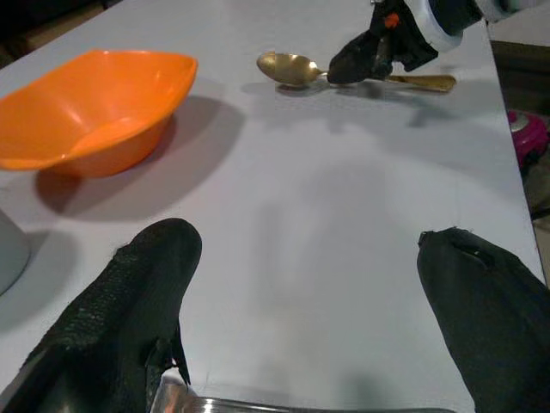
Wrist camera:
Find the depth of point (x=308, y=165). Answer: 11.0 inches
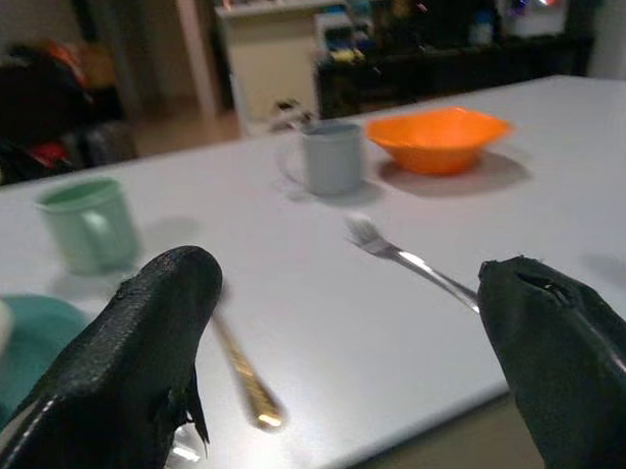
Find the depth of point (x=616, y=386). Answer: 2.4 inches
